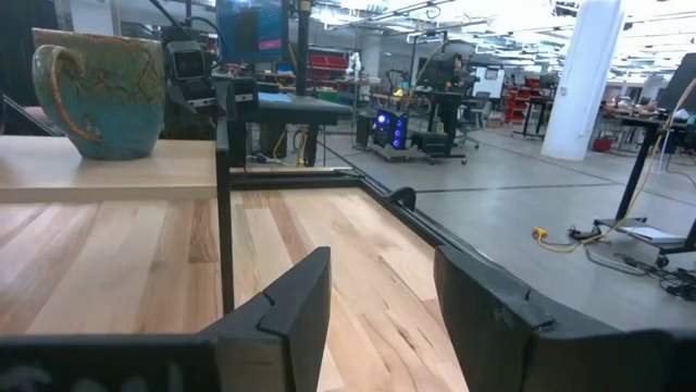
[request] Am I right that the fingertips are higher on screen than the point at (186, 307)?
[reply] Yes.
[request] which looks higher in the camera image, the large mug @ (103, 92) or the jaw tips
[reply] In the camera image, the large mug @ (103, 92) appears higher than the jaw tips.
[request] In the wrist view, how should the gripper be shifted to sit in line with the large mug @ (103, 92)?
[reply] Needs 22.0 cm left and 3.5 cm up to point at the large mug @ (103, 92).
